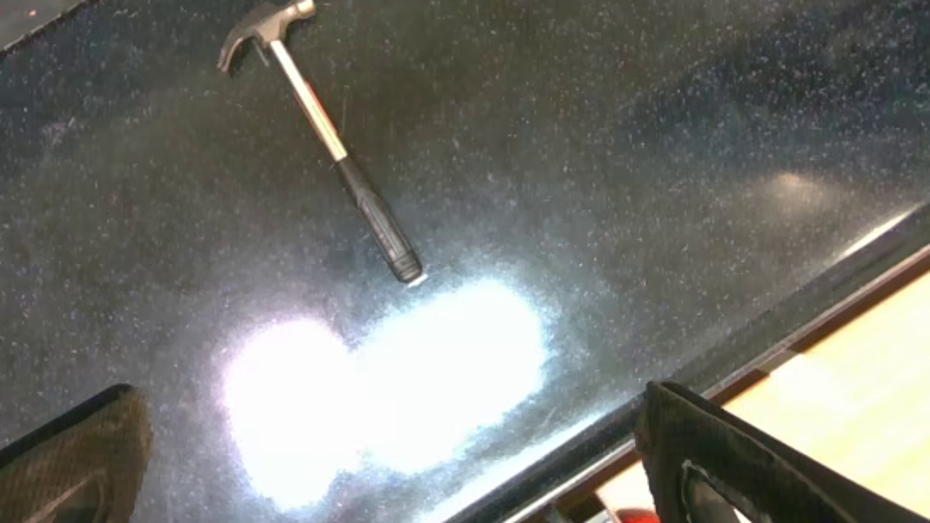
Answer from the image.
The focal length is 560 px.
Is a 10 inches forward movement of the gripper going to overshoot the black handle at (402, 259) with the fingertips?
Yes
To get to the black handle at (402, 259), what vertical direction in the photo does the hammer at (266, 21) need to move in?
Down
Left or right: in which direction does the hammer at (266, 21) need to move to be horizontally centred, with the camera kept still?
Right
